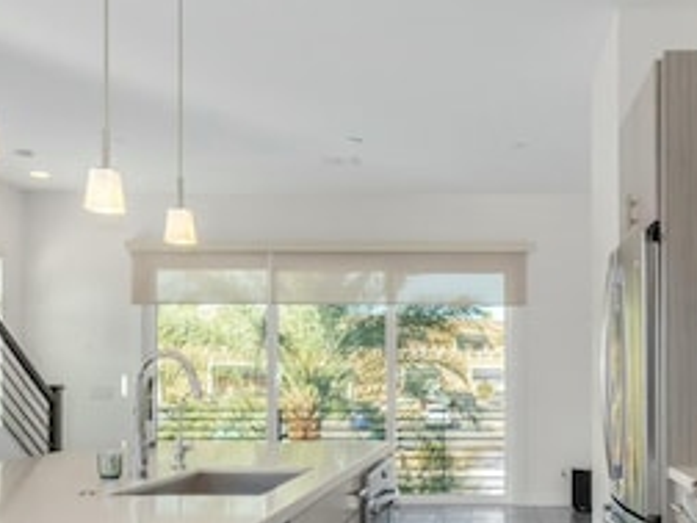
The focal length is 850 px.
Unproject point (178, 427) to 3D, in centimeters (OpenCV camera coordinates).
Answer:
(-153, 158, 832)

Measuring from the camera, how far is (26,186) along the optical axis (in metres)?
8.72

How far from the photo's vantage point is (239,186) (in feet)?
26.5

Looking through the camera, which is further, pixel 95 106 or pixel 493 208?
pixel 493 208

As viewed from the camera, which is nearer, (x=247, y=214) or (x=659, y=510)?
(x=659, y=510)

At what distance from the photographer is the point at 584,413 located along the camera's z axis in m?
7.47

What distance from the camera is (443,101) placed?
538 centimetres

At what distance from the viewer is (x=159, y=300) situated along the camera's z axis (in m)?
8.37

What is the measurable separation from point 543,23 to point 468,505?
4749 mm

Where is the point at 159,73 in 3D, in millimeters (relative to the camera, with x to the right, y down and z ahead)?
(-1007, -1030, 5206)

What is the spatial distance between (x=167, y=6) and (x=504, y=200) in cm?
434

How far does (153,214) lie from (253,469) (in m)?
5.82

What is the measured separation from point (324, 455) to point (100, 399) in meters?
5.41

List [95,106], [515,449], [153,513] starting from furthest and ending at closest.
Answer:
[515,449]
[95,106]
[153,513]

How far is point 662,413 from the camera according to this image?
277cm

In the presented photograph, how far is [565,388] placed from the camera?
7.50m

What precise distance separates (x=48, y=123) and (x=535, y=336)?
4.18m

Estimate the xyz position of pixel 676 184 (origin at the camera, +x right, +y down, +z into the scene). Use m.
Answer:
(1.14, -0.27, 2.85)

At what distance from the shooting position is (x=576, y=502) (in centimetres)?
681

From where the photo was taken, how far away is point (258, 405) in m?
8.09

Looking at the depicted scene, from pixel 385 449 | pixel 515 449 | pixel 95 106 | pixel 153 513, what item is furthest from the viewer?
pixel 515 449

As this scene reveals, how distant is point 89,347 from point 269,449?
17.4 feet

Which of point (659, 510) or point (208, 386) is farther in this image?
point (208, 386)
